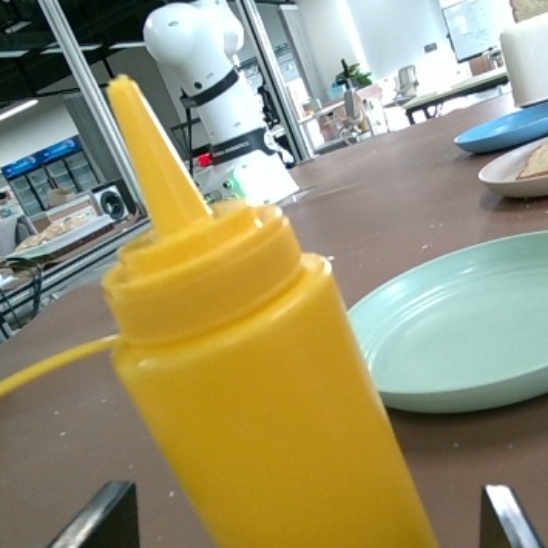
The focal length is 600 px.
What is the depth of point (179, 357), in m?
0.102
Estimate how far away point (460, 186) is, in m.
0.769
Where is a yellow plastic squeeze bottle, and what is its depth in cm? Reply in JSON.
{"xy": [238, 363], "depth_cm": 10.2}
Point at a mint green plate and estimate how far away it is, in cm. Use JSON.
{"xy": [499, 321], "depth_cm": 36.5}
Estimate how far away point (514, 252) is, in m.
0.426
